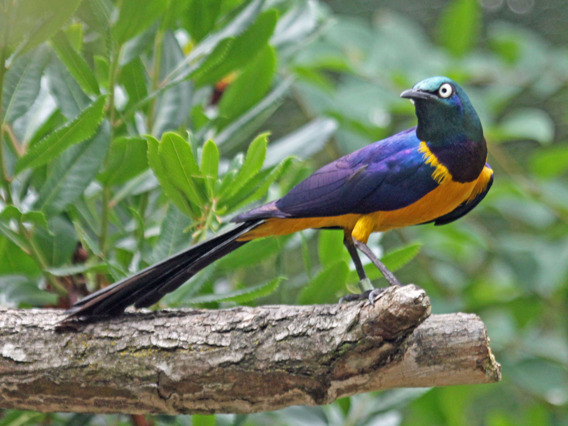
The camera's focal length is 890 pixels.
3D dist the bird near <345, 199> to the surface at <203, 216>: 9 centimetres
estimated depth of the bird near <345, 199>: 57 centimetres
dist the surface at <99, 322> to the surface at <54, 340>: 3 centimetres
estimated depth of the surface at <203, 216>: 57 centimetres
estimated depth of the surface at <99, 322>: 55 centimetres
